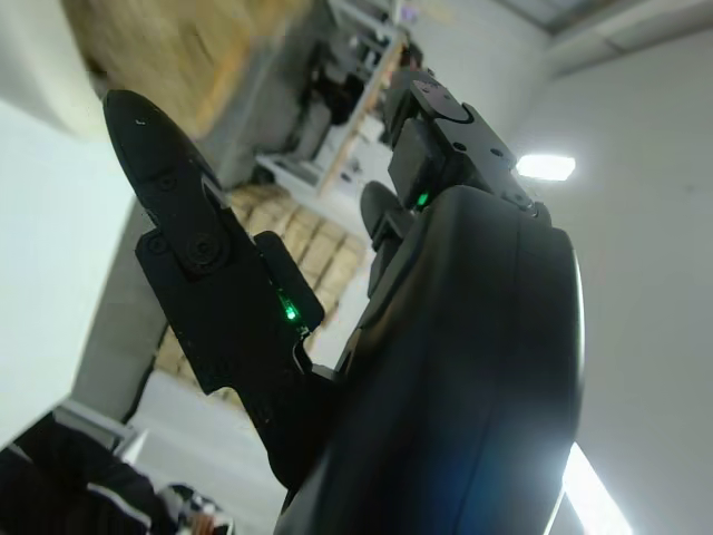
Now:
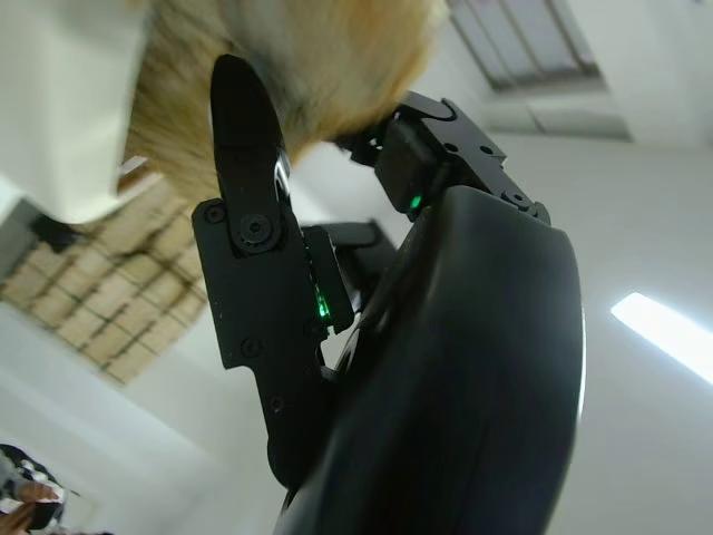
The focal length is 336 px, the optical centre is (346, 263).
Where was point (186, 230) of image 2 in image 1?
hidden
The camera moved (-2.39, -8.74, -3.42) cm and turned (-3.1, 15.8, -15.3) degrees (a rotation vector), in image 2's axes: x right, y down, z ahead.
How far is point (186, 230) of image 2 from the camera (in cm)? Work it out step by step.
In image 1: hidden, so can't triangulate
Depth by eye ≈ 332.6 cm
